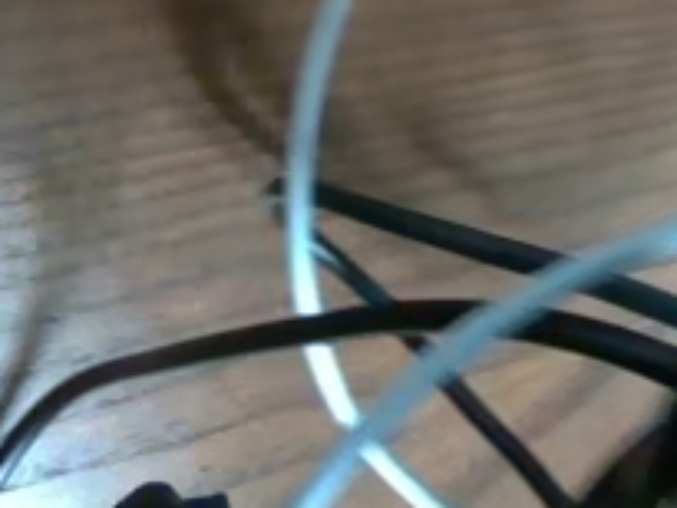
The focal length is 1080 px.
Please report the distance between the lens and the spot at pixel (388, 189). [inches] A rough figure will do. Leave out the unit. 8
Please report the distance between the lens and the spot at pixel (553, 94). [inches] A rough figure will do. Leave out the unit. 8
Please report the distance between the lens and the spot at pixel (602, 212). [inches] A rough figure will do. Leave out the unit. 9
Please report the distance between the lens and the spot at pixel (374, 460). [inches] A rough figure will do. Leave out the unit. 8
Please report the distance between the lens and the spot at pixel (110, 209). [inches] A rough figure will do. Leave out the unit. 7
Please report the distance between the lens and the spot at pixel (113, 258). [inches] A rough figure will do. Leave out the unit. 7
